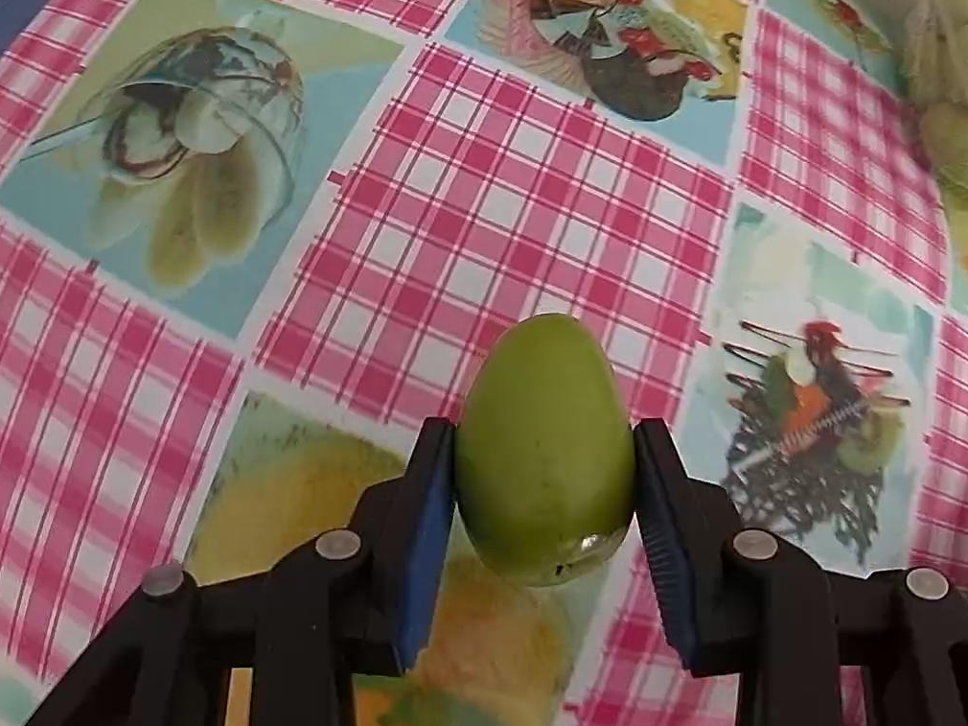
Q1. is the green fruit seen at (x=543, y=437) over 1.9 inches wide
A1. No

